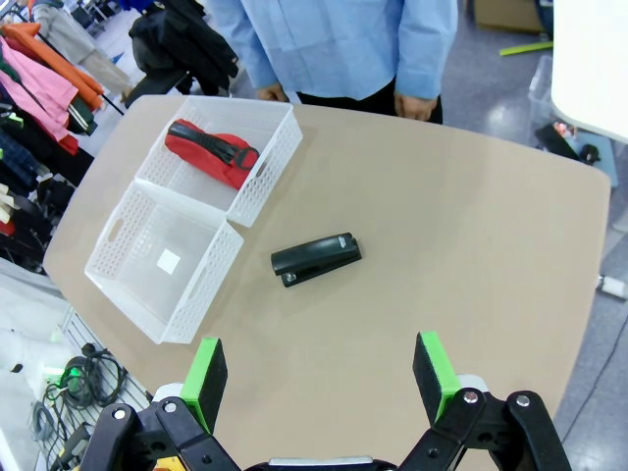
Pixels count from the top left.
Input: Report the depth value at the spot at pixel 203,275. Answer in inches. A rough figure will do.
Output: ~20 in.
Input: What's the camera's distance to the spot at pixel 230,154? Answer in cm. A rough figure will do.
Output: ~54 cm.
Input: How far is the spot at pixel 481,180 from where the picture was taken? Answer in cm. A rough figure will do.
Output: ~46 cm.
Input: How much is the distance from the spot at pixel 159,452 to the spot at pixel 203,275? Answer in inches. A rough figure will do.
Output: ~17 in.
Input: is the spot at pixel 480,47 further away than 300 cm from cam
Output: No.
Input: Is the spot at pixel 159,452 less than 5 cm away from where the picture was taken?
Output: No.
